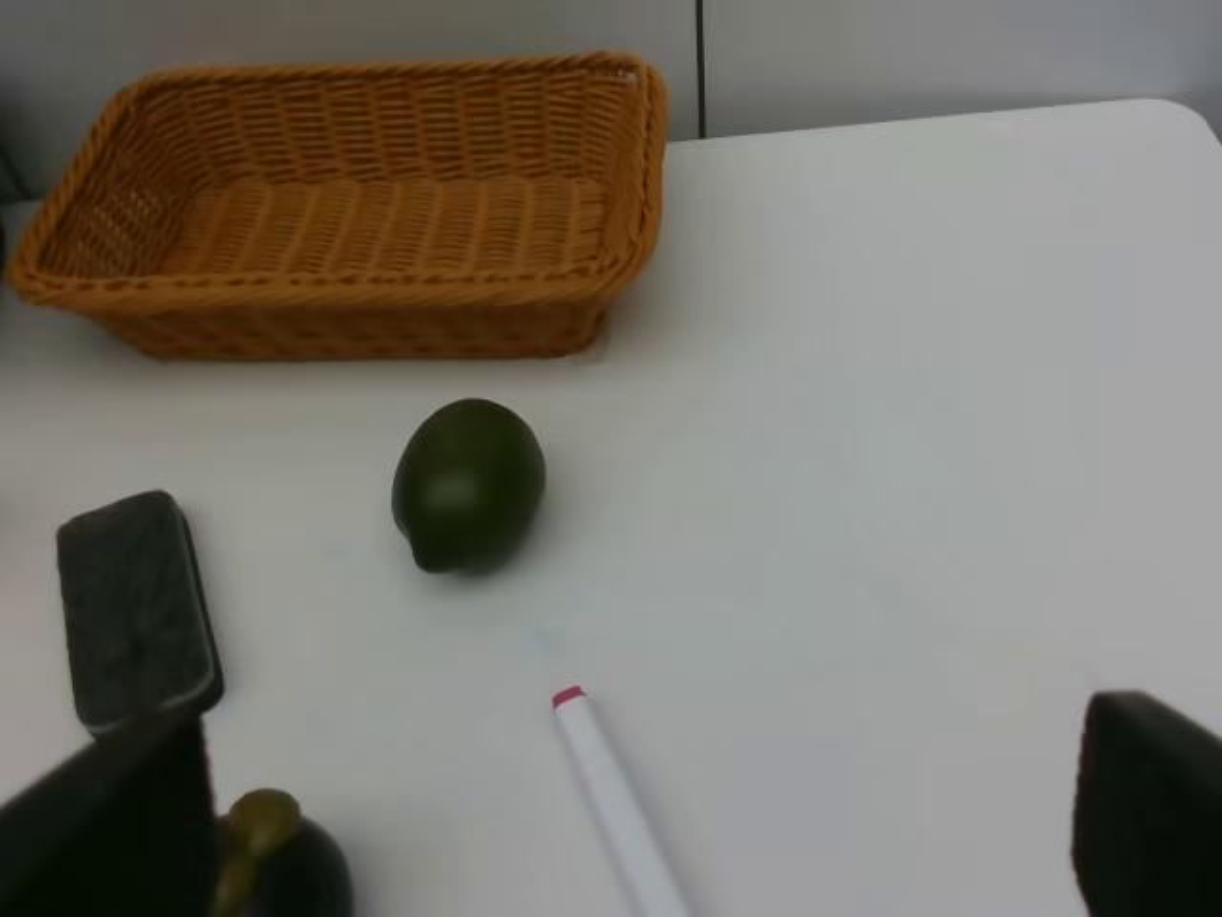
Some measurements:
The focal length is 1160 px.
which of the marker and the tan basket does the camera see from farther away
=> The tan basket.
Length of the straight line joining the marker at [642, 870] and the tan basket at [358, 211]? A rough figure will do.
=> 0.42 m.
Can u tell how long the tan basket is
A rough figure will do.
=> 0.30 m.
